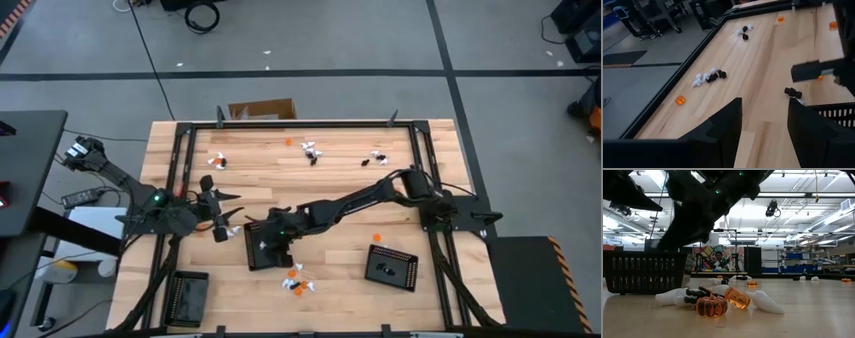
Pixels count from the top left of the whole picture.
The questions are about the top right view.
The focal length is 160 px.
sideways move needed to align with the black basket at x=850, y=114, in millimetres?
It comes to 136 millimetres right.
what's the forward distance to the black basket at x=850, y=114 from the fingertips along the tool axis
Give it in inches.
The black basket at x=850, y=114 is 4.3 inches ahead.
